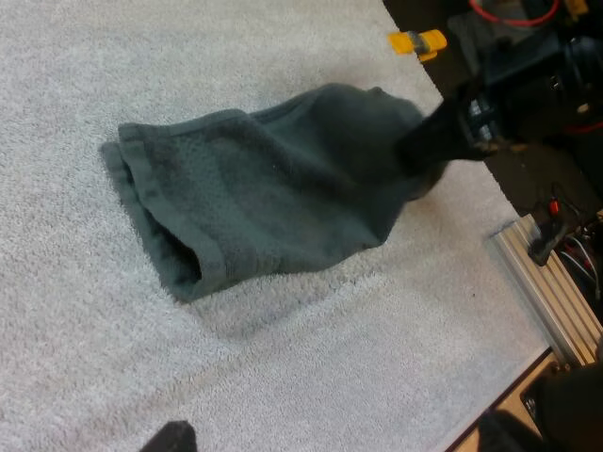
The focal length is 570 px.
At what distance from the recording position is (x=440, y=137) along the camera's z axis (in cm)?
39.8

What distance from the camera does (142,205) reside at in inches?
15.02

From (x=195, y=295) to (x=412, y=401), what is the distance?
0.188m

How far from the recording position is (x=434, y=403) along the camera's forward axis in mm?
452

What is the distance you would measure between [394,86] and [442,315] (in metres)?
0.262

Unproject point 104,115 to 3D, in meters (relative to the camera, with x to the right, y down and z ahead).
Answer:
(-0.145, -0.083, 0.398)

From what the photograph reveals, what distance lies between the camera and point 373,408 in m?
0.417

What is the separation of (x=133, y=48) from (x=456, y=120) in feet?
0.812

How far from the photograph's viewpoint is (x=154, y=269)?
0.366 meters

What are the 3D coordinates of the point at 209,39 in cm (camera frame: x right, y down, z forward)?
(-9.0, -16.8, 49.2)

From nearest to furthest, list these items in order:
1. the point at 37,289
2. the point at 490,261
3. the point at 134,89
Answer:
the point at 37,289 < the point at 134,89 < the point at 490,261

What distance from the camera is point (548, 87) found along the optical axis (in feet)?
1.120

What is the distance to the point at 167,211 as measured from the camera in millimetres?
388

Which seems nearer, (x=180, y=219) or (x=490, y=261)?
(x=180, y=219)

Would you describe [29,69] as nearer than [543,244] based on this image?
Yes

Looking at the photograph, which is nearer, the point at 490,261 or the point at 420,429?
the point at 420,429

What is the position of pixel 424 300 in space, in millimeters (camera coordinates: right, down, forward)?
(95, 56, 498)

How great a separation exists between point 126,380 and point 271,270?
12.9 cm

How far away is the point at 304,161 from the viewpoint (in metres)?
0.462

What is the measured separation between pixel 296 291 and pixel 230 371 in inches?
3.28

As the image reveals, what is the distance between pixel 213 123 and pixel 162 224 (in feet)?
0.345

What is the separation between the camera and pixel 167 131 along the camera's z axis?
419 mm

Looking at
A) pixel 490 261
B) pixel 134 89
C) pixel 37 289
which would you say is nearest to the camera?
pixel 37 289
